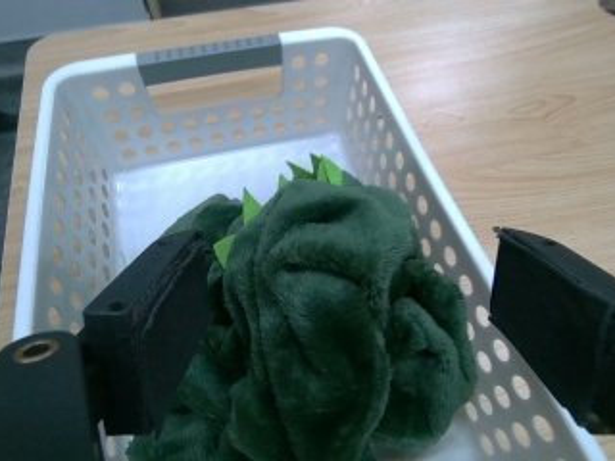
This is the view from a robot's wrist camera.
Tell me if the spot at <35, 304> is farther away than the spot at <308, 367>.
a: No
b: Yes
b: Yes
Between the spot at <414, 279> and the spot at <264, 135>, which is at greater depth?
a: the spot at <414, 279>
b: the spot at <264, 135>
b: the spot at <264, 135>
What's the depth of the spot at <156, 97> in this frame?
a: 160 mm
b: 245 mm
b: 245 mm
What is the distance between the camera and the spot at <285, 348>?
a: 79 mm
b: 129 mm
b: 129 mm
